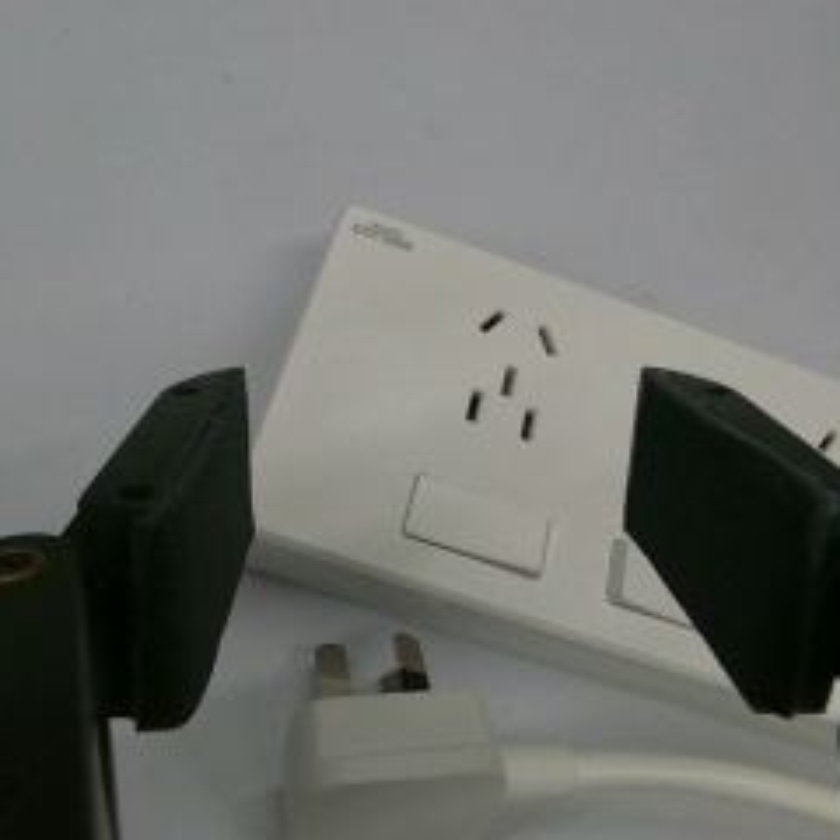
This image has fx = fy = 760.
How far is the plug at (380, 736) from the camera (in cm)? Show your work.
Real size: about 3.4 cm
Edges: (292, 736), (491, 736)
Apparent size = 491 - 292 = 199 px
Depth = focal length * real size / apparent size = 760 * 3.4 / 199 = 13.0 cm
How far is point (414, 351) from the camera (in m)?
0.170
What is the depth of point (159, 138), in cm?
21.0
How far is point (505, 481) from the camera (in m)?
0.161
